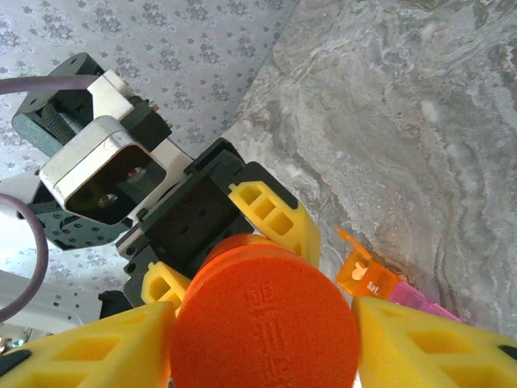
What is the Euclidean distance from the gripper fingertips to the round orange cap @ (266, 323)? approx 1.5cm
